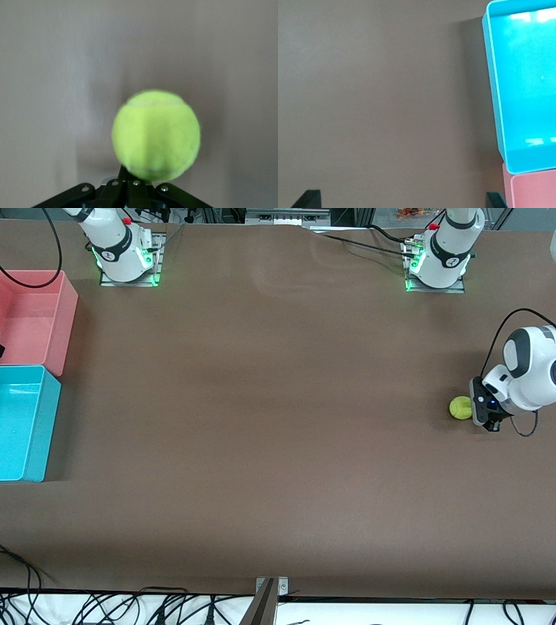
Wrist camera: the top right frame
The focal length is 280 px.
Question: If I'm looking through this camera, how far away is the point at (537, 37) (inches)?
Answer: Depth: 23.3 inches.

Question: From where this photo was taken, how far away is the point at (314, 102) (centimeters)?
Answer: 63.3 centimeters.

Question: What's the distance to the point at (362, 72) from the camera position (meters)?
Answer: Its depth is about 0.619 meters.

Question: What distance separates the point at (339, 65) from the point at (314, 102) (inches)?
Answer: It's about 4.0 inches.

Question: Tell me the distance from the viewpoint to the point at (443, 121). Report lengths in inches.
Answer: 24.6 inches.

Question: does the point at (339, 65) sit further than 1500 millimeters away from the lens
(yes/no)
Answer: no

